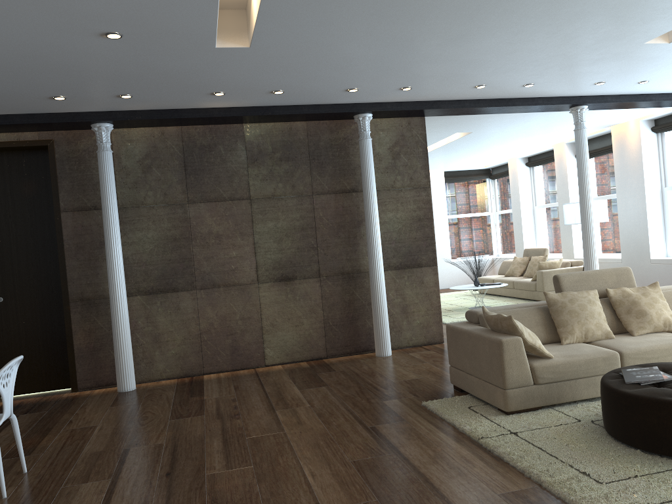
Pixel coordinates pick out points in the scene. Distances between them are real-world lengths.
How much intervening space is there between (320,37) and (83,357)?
4379 millimetres

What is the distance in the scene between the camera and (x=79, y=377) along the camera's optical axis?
6.47 meters

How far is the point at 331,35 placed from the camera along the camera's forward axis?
14.7ft

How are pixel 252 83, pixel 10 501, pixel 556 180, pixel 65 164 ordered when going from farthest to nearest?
pixel 556 180 → pixel 65 164 → pixel 252 83 → pixel 10 501

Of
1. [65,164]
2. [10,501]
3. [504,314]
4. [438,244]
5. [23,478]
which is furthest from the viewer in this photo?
[438,244]

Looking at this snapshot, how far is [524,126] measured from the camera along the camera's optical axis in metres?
9.31

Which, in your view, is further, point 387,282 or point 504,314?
point 387,282

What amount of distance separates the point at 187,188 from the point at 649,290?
489 centimetres

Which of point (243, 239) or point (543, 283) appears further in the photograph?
point (543, 283)

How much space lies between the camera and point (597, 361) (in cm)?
444

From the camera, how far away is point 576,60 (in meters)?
5.77

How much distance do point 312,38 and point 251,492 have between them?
327 cm

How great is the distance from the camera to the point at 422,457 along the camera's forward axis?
3.68 meters

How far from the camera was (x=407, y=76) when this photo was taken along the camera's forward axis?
5.82 metres

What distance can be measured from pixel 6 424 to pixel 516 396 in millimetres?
4523

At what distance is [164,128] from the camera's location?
6.69 metres

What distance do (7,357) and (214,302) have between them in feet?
7.71

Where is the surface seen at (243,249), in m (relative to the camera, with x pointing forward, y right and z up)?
(6.88, -1.10, 0.03)

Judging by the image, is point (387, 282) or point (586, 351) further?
point (387, 282)

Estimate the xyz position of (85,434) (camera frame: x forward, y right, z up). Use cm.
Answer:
(483, -208, -151)

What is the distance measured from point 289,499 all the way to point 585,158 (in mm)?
6168

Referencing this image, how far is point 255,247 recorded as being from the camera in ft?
22.7

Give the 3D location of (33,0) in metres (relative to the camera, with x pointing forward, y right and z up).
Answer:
(3.48, -1.81, 1.50)
